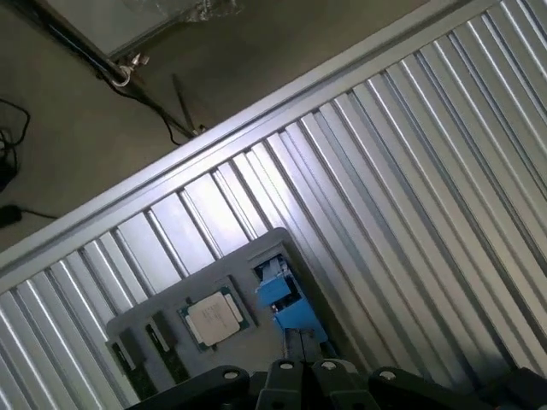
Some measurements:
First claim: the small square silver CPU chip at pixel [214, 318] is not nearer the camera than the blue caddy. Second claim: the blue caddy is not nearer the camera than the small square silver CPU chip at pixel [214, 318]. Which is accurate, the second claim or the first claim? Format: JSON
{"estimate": "the first claim"}
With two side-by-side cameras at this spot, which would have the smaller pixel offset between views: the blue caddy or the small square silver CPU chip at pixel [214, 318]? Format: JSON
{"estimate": "the small square silver CPU chip"}
